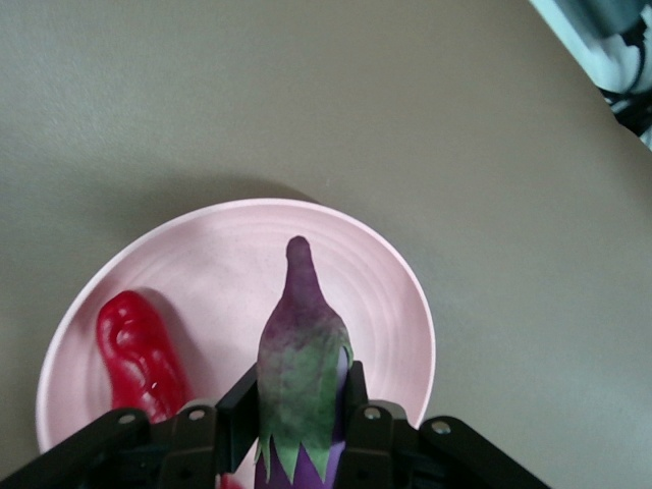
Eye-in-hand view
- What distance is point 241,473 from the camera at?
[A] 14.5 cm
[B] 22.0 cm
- [B]
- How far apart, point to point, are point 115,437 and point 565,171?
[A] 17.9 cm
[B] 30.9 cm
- [B]
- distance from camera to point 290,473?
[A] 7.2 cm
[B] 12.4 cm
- [B]
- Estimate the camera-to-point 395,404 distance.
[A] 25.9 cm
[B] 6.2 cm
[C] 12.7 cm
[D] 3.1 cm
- [C]
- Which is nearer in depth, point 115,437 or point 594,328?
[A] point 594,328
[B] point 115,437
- [B]
